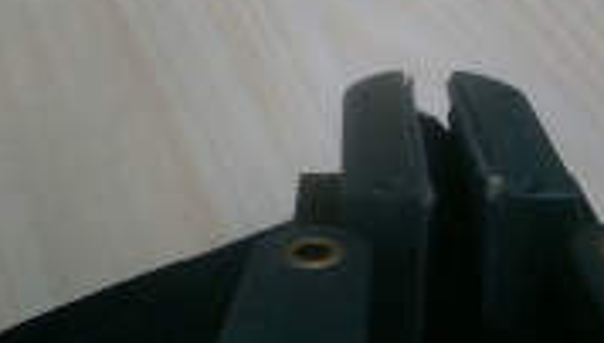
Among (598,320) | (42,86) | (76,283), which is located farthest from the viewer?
(42,86)

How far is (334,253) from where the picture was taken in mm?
79

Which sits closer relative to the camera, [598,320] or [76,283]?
[598,320]

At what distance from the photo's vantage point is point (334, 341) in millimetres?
66

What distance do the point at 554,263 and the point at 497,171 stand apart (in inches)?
0.47

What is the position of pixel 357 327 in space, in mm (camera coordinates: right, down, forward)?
(5, 14, 67)

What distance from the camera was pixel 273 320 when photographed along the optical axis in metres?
0.069

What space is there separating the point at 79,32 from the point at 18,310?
0.281 ft

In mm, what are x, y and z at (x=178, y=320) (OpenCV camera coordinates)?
(-12, 15, 79)

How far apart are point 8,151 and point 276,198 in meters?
0.079

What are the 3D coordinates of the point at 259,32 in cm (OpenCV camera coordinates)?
(-1.3, -4.2, 22.3)

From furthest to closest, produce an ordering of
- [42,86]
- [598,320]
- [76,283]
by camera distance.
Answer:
[42,86] → [76,283] → [598,320]

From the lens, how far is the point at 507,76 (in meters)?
0.202

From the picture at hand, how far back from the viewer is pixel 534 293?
0.277 ft

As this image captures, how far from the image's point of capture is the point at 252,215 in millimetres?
197

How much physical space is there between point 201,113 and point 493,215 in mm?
142

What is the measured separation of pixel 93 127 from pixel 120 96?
0.038ft

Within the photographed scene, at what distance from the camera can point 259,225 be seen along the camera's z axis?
19.6 centimetres

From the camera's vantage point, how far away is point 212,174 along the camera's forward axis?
20.4cm

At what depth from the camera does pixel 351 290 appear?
0.238ft

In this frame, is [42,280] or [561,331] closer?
[561,331]
